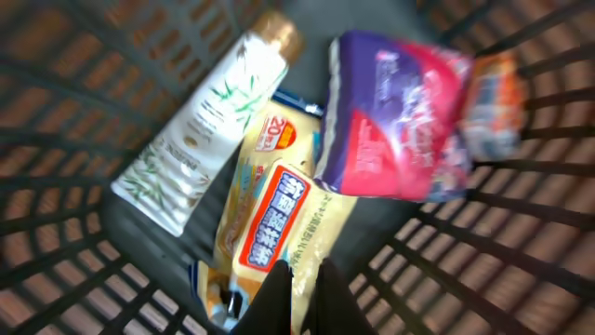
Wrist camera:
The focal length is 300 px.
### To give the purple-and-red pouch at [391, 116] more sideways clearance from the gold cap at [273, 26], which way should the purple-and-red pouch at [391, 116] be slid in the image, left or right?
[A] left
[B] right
[B]

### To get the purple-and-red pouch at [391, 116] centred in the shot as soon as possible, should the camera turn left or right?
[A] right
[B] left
[A]

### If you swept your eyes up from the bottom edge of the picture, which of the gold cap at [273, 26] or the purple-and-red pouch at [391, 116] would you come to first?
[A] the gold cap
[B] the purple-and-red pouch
[B]

